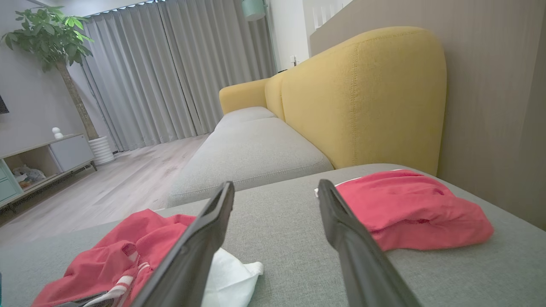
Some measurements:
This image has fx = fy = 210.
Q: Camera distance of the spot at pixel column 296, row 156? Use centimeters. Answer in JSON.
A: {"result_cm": 70.4}
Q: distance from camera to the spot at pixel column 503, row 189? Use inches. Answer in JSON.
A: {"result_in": 19.8}
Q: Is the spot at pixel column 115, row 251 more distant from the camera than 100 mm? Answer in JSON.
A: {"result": true}
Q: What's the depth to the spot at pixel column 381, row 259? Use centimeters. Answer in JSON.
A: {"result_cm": 6.4}
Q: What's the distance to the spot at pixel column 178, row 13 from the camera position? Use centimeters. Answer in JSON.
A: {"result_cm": 302.5}
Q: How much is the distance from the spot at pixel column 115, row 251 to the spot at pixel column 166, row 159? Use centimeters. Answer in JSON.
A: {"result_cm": 251.0}
